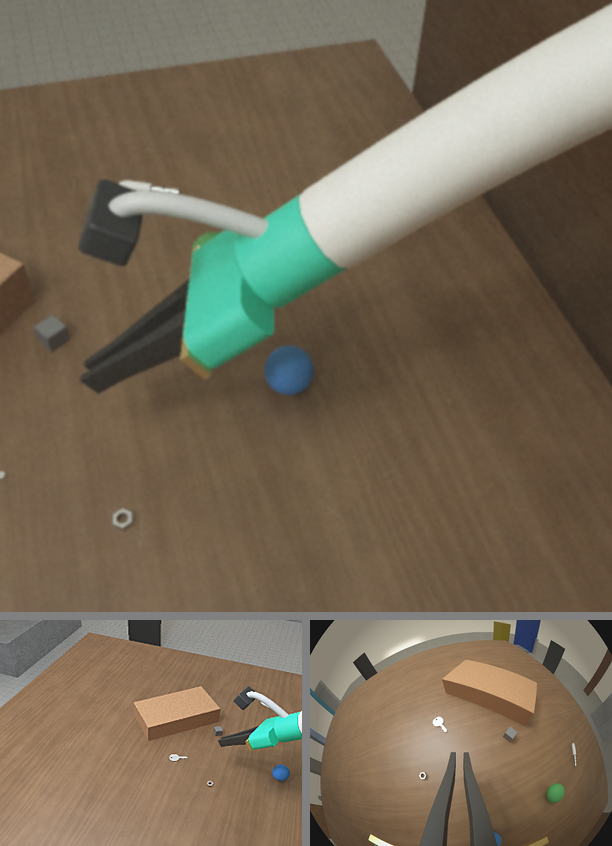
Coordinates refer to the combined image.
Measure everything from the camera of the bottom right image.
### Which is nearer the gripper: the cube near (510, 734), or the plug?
cube

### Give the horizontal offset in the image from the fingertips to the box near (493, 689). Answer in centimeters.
right 6.8

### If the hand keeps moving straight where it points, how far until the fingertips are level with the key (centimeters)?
11.7

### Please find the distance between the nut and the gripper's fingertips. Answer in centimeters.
10.9

